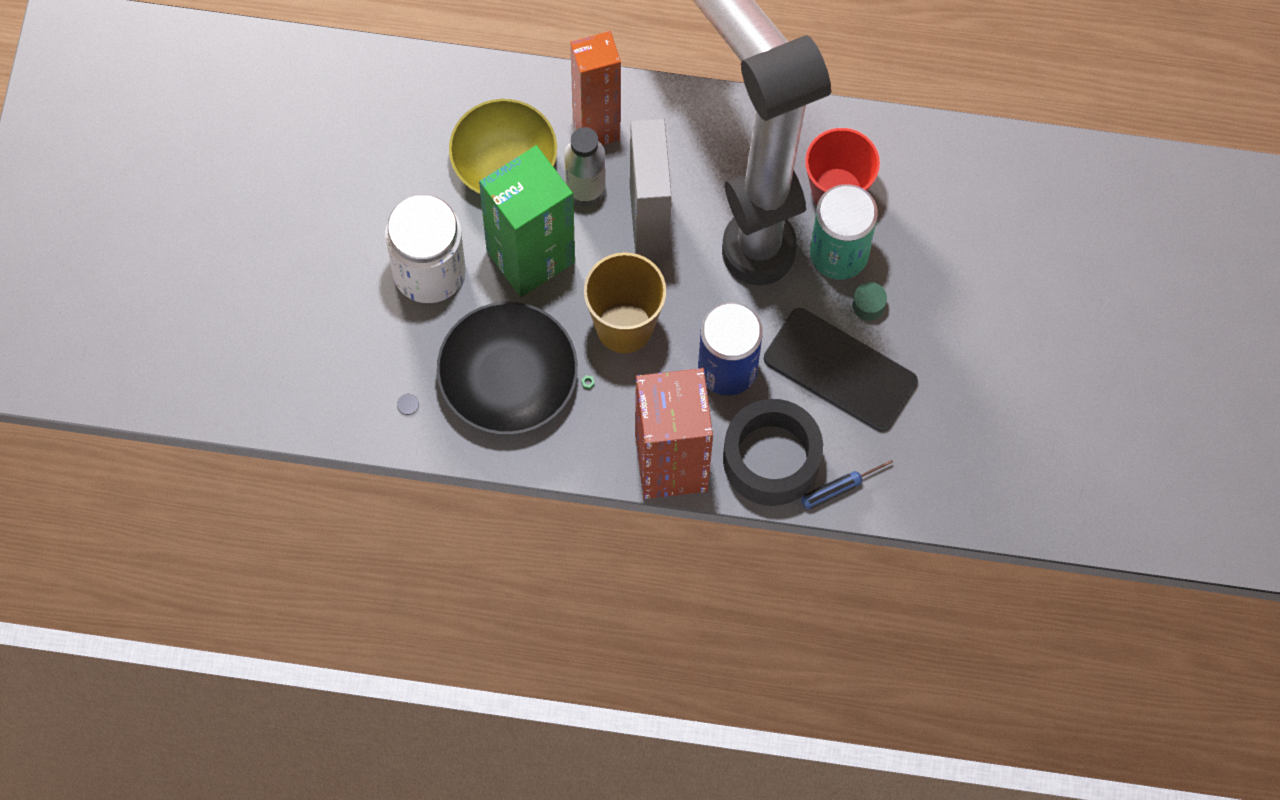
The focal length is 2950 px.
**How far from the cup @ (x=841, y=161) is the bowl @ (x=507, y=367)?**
0.44 m

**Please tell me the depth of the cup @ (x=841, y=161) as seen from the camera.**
3.31 m

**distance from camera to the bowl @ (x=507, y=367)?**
3.25 m

